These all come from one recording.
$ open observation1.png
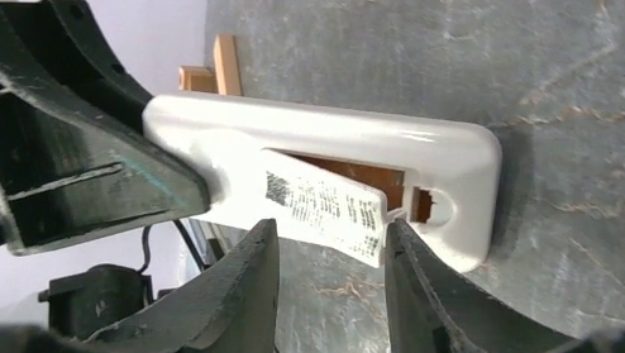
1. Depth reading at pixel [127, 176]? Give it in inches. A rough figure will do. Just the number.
8
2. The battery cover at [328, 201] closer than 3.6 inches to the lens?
no
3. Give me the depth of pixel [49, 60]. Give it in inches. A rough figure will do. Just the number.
9
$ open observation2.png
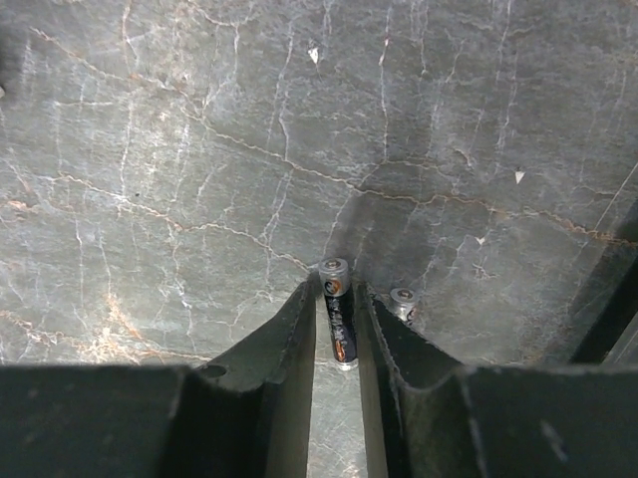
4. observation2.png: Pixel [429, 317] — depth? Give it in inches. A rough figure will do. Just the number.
6
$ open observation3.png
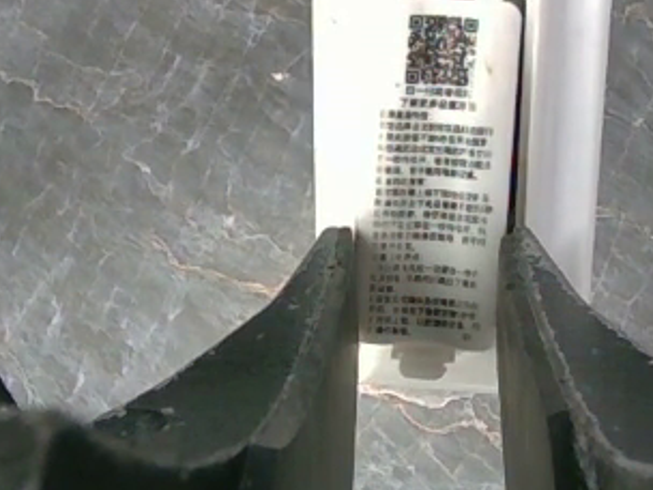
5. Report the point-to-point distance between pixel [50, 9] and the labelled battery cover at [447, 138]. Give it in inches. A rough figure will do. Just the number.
12
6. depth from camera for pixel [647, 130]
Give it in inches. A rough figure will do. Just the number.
12
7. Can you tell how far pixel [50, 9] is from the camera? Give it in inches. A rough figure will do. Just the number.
16
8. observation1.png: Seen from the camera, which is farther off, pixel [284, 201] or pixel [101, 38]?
pixel [101, 38]
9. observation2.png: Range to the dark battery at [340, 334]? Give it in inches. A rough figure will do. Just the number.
6
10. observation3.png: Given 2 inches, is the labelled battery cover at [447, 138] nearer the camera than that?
no
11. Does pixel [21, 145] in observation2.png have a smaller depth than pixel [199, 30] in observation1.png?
yes
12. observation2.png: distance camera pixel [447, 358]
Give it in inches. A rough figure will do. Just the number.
3
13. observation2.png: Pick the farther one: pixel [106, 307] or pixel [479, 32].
pixel [106, 307]
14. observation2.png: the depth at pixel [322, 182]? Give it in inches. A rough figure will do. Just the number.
5
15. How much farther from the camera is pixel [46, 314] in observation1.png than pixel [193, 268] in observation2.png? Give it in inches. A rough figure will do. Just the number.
12
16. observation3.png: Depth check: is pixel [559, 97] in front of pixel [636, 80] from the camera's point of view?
yes
